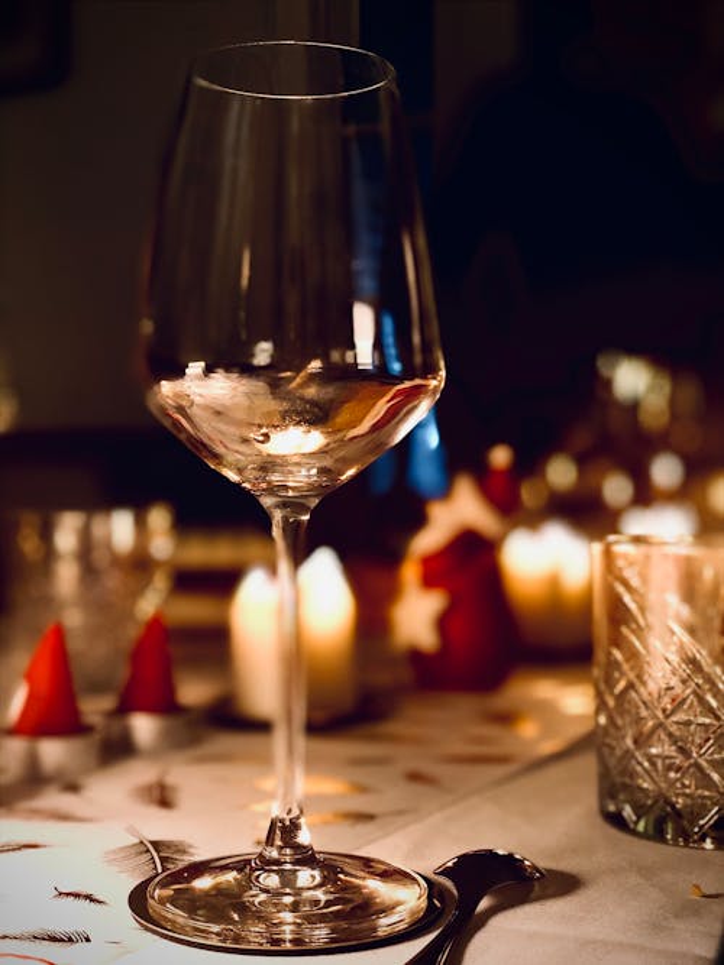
**Looking at this photo, would you say pixel (199, 313) is nearer to the camera than the small red cone figure near (48, 690)? Answer in JSON.**
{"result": true}

**Report the depth value at the wine glass stem. Report lengths in millimetres. Answer in JSON.**
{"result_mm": 468}

**Determine whether pixel (90, 621) is positioned farther from the camera than the wine glass. Answer in JSON.**
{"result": true}

**what depth is pixel (671, 795) at
Report lengths in millimetres. Answer in JSON.**
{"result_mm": 516}

**the depth at pixel (332, 31) (millimetres)? Answer in JSON.**
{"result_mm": 597}

